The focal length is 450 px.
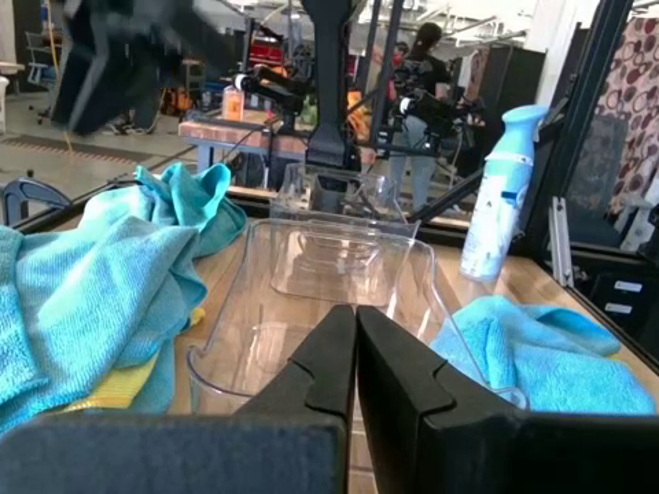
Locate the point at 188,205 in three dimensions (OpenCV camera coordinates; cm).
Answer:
(-18.7, -5.6, 58.7)

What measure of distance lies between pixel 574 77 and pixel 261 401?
792mm

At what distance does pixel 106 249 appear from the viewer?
333 mm

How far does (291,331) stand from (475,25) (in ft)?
14.160

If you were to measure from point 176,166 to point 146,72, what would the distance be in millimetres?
358

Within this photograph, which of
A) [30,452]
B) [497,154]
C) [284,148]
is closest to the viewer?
[30,452]

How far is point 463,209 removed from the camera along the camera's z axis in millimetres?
867

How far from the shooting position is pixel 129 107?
0.969 ft

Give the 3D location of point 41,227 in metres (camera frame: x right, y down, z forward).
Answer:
(-0.379, -0.026, 0.572)

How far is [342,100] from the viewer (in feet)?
2.098

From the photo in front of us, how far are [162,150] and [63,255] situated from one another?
176.45 inches

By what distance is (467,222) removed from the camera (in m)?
0.853

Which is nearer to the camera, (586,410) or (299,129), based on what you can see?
(586,410)

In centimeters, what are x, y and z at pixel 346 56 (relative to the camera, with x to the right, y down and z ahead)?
(2.3, -25.6, 60.1)

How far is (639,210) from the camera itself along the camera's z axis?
2489mm

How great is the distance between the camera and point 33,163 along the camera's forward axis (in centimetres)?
354.6

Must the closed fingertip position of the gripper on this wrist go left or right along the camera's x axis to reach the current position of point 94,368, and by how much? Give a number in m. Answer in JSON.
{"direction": "left", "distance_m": 0.150}

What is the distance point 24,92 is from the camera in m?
4.618

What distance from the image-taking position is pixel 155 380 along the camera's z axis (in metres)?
0.311

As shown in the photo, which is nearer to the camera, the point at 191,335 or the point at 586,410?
the point at 586,410

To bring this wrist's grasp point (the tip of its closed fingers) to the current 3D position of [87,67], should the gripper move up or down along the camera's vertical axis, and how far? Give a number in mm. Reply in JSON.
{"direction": "up", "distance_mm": 144}

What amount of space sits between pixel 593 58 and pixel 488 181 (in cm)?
26.5

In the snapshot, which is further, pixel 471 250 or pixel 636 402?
pixel 471 250

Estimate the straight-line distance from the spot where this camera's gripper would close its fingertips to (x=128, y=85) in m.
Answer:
0.258

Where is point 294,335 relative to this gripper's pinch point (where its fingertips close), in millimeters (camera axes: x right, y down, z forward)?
(-41, 65, 315)

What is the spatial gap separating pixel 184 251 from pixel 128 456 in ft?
1.217

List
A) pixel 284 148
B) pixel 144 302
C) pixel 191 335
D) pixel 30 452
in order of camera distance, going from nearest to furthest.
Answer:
pixel 30 452 < pixel 144 302 < pixel 191 335 < pixel 284 148
